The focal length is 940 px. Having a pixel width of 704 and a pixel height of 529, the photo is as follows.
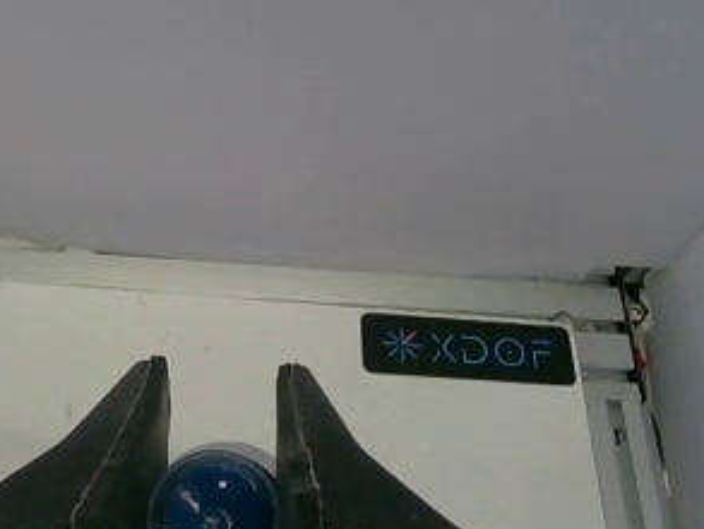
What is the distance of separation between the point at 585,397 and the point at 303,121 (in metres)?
0.211

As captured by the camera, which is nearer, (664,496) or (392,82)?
(392,82)

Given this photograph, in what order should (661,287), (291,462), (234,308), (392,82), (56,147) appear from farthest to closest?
(661,287) > (234,308) > (56,147) > (392,82) > (291,462)

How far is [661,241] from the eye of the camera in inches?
20.42

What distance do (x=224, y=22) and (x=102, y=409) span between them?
0.287 m

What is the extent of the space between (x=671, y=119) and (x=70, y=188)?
0.944ft

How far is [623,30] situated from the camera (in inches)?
15.47

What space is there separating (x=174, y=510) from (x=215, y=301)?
0.366 metres

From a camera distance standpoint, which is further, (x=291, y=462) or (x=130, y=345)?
(x=130, y=345)

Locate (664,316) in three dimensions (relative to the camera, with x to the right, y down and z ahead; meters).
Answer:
(0.171, 0.029, 0.535)

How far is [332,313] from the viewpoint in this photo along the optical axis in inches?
19.27

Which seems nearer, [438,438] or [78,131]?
[78,131]

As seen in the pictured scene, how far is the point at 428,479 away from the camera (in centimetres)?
45.0

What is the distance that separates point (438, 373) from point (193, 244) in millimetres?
147

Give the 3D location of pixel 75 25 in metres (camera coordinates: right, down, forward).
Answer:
(-0.113, -0.098, 0.379)

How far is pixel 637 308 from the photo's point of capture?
549mm

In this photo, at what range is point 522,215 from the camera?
1.626 feet

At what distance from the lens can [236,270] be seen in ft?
1.680

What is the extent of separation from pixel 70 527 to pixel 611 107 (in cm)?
38.7

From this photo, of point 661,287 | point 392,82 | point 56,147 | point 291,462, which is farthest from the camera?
point 661,287

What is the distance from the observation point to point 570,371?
0.497 metres

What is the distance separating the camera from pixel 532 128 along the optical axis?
441 millimetres

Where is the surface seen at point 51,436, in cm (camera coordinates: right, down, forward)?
(-13.9, 8.0, 42.4)
